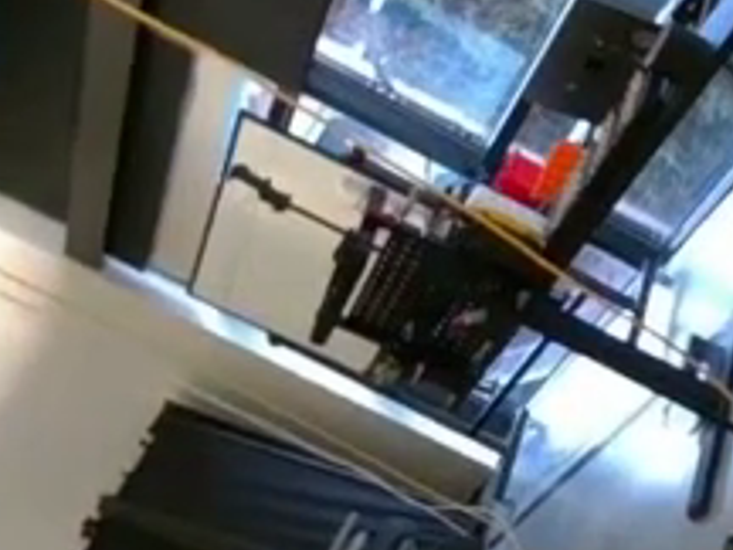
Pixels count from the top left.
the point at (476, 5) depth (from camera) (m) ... 3.90
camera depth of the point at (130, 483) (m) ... 4.47
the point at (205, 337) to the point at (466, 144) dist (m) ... 1.58
